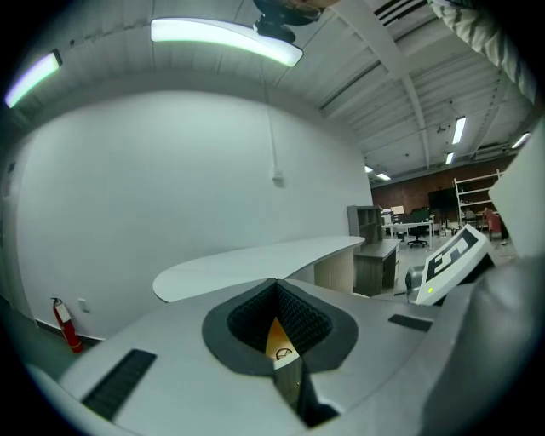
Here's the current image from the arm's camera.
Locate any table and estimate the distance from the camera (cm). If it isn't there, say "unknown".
(255, 260), 56.5 cm
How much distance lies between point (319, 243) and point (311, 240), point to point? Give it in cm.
16.8 cm.
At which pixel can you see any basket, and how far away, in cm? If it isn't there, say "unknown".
unknown
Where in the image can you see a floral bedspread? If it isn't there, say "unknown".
unknown
